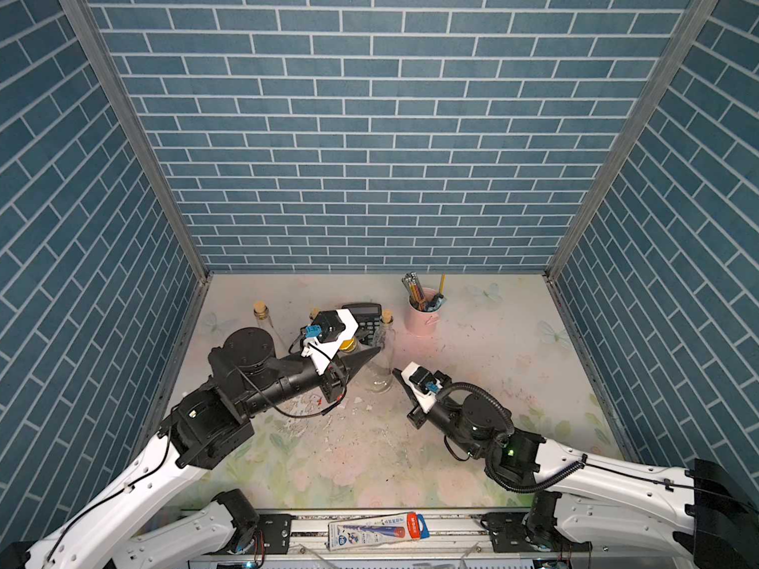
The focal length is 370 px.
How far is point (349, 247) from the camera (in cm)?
119.4
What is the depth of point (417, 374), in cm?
58.6
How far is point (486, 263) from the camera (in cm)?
125.6
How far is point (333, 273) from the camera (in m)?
1.27
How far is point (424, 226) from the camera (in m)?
1.13
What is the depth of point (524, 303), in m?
1.17
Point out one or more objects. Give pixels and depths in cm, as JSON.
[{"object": "pens in bucket", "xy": [410, 281], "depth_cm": 97.2}]
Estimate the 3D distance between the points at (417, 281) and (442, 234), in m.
0.25
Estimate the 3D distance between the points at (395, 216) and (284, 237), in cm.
35.3
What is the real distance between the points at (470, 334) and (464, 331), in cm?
2.0
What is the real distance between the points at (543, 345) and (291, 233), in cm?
82.7
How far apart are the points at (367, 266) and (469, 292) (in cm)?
35.0
